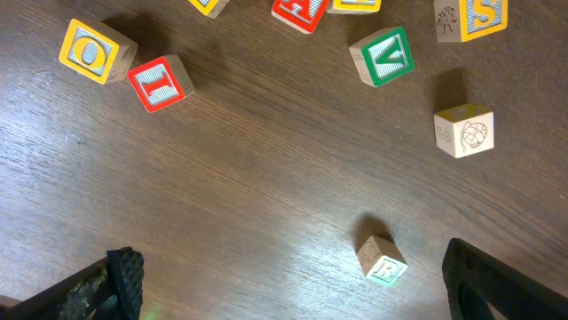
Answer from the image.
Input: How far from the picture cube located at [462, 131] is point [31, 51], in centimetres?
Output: 32.6 cm
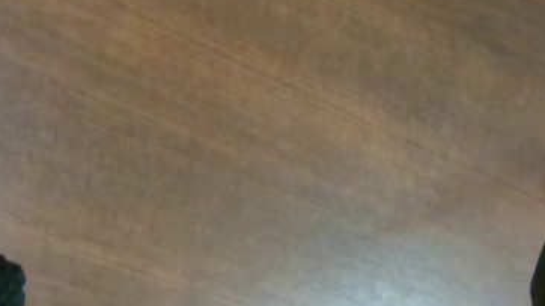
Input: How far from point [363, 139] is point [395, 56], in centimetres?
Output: 4.4 cm
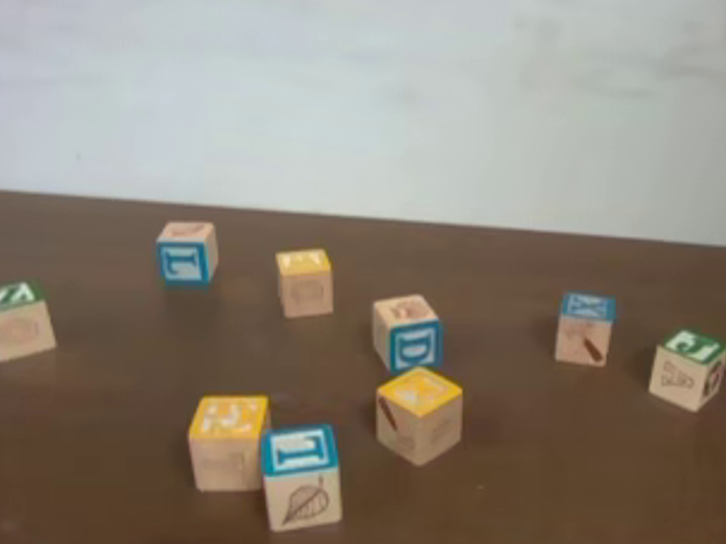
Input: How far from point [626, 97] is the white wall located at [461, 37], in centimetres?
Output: 12.8 cm
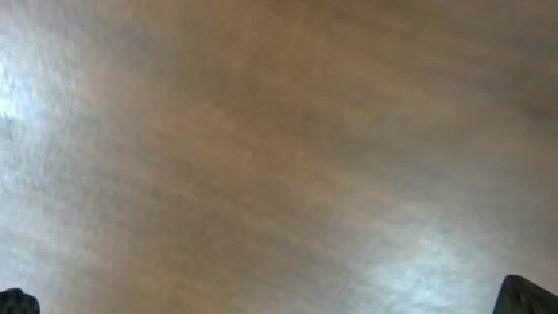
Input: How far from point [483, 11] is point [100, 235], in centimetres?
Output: 20.7 cm
